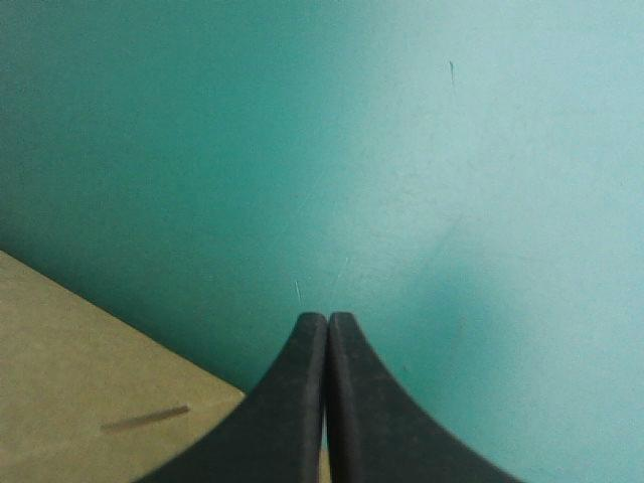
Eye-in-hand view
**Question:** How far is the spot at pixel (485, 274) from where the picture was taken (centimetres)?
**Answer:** 27.5 cm

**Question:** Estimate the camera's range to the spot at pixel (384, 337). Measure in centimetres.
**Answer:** 28.5 cm

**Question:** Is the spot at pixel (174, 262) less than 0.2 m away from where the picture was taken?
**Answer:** No

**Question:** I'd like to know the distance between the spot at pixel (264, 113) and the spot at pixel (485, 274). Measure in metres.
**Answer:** 0.164 m

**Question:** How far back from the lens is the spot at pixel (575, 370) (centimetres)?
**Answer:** 26.0 cm

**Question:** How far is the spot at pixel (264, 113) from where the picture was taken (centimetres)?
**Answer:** 31.4 cm

